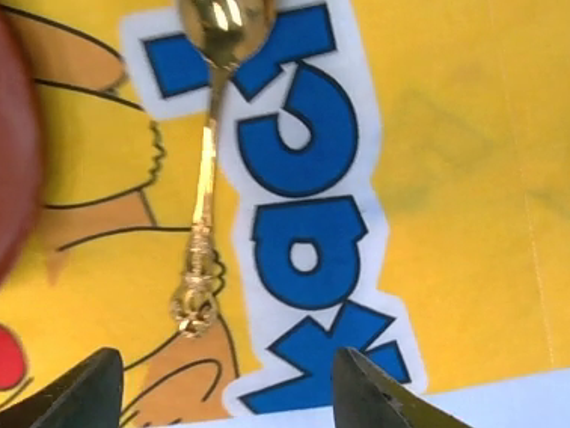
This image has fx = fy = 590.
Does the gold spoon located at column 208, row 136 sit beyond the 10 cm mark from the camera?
Yes
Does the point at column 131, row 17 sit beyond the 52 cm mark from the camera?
No
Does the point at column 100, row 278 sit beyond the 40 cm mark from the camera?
No
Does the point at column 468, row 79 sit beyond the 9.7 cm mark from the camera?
Yes
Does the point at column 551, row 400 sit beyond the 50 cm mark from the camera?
No
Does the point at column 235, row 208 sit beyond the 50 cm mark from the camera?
No
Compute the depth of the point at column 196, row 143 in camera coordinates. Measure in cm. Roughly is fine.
23 cm
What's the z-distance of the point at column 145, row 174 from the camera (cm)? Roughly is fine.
23 cm
